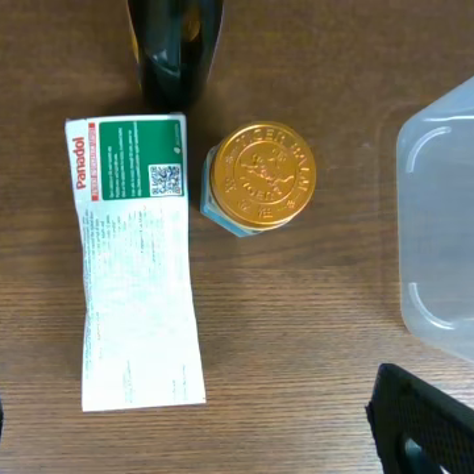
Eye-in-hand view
From the tips of the fingers, how far forward along the approach axis is the dark bottle? (in cm) Roughly is fine.
Answer: 9 cm
Sideways distance, fingertips to the small gold-lidded jar? (in cm) Roughly is fine.
Answer: right by 3 cm
Going 14 cm along the direction the fingers point: short of the small gold-lidded jar still? (yes/no)
Answer: no
Compute the up-down displacement of the dark bottle from the gripper's pointing axis in the gripper's frame. (in cm) Roughly is fine.
Answer: up by 7 cm
